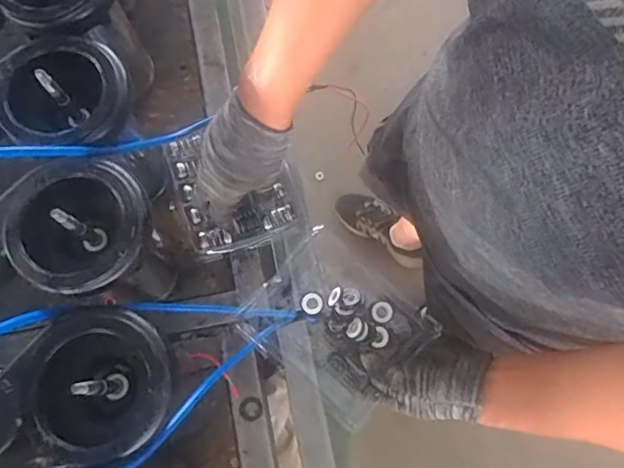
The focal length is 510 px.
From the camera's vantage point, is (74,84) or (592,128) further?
(74,84)

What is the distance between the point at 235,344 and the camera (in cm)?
57.4

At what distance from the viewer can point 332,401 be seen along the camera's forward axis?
21.51 inches

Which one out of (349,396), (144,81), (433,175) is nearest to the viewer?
(433,175)

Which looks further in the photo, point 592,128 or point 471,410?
point 471,410

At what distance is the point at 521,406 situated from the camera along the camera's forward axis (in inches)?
18.08

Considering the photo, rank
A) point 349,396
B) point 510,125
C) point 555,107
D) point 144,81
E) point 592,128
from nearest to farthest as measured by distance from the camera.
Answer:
point 592,128 < point 555,107 < point 510,125 < point 349,396 < point 144,81

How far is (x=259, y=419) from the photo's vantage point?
0.564 meters

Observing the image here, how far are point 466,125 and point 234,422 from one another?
39.5 centimetres

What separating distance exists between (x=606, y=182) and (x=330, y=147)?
1.252m

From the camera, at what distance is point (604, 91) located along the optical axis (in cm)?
23.9

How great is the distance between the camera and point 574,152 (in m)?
0.260

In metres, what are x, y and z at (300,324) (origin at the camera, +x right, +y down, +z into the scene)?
(-0.013, 0.099, 0.556)

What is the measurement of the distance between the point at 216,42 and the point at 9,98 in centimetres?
29.4

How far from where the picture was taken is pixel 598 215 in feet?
0.856

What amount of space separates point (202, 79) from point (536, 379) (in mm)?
524

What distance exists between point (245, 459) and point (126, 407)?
179mm

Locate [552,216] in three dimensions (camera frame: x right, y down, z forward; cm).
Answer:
(13.7, -1.0, 28.9)

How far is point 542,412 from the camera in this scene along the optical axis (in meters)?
0.450

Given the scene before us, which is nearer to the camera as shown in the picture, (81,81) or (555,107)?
(555,107)

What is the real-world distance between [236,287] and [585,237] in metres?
0.405

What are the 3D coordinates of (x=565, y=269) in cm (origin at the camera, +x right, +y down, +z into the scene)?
(14.7, 2.1, 29.4)

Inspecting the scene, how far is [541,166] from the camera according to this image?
0.284 metres
